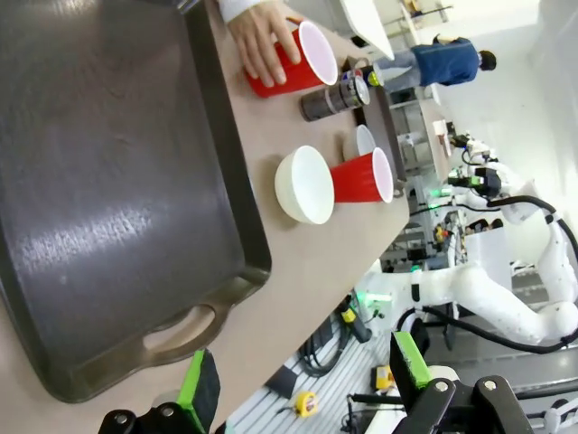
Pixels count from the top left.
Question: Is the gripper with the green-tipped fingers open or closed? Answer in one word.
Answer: Open

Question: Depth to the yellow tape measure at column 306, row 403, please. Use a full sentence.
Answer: The camera sees the yellow tape measure at column 306, row 403 at a depth of 774 mm.

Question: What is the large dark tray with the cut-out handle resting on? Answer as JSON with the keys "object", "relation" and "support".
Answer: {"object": "large dark tray", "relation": "on", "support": "table"}

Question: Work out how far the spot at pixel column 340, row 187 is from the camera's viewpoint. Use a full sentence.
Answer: The depth of the spot at pixel column 340, row 187 is 545 mm.

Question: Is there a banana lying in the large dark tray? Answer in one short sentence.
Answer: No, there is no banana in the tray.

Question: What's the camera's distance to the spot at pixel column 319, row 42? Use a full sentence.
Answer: Relative to the camera, the spot at pixel column 319, row 42 sits at a depth of 425 mm.

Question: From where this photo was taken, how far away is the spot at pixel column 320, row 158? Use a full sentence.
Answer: The spot at pixel column 320, row 158 sits 478 mm from the camera.

